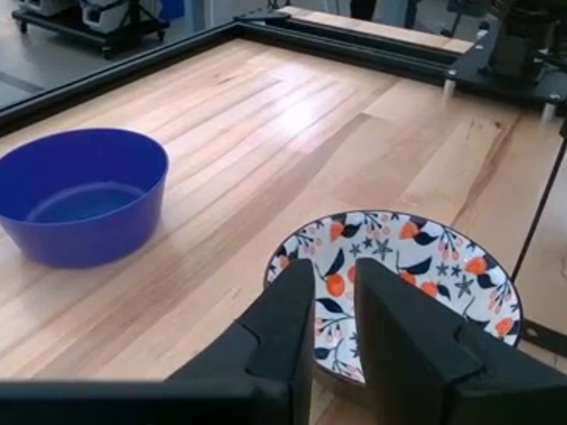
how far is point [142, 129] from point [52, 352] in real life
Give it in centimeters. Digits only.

25.5

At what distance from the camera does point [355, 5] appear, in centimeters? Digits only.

249.7

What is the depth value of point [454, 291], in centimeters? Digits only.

27.3

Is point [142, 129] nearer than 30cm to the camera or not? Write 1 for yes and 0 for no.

0

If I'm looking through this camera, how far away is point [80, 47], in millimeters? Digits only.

3151

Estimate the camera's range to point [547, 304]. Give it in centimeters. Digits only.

31.0

